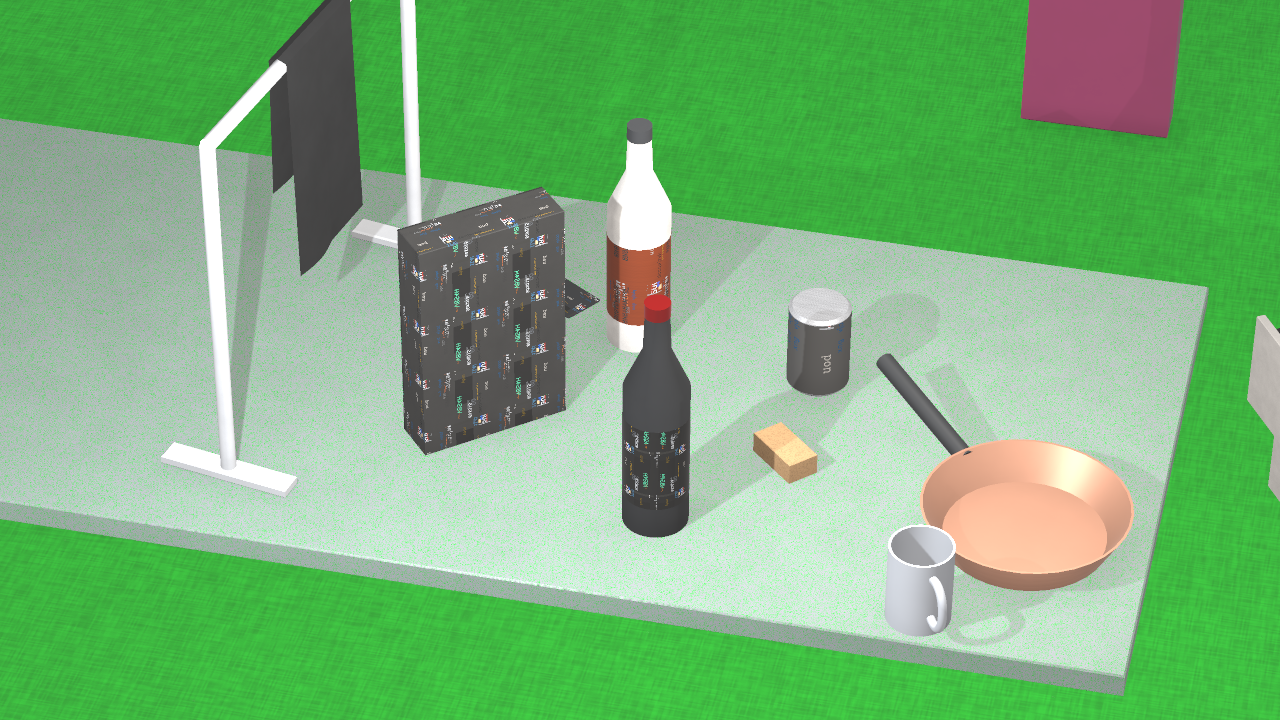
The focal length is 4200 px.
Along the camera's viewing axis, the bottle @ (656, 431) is 15.2 ft out.
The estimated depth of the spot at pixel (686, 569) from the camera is 15.4 ft.
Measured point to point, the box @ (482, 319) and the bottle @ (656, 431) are 0.9 ft apart.
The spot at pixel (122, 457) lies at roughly 15.9 ft from the camera.
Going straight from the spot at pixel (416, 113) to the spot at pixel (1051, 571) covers 3.3 ft.
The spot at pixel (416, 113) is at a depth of 16.6 ft.
